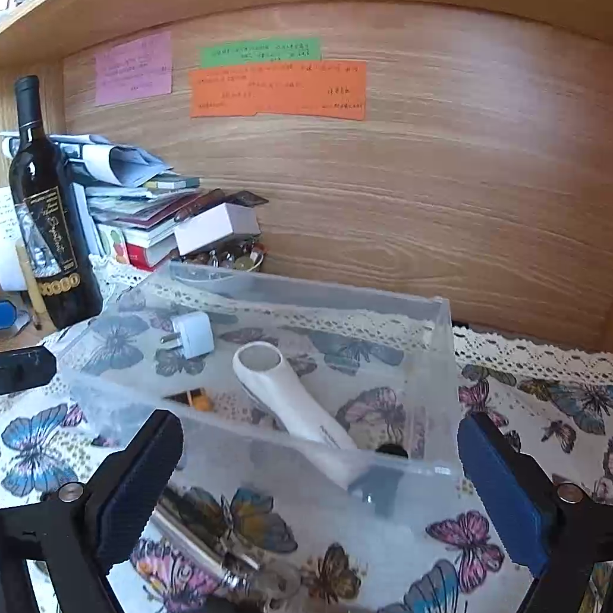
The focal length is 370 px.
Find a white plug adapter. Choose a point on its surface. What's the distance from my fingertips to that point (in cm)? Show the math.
Where the fingertips would meet: at (321, 422), depth ≈ 12.9 cm
White plug adapter: at (192, 333), depth ≈ 31.0 cm
Forward = object depth - fingertip depth = 31.0 - 12.9 = 18.1 cm
Right of the fingertips ≈ -11.2 cm
Down from the fingertips ≈ -2.5 cm
Distance = sqrt(forward^2 + right^2 + down^2) = sqrt(18.1^2 + (-11.2)^2 + (-2.5)^2) = 21.4 cm
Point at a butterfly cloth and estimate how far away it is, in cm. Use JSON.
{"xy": [448, 610], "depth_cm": 15.0}
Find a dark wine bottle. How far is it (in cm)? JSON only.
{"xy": [49, 217], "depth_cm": 29.1}
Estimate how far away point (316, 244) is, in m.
0.421
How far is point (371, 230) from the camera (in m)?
0.393
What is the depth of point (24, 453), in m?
0.211
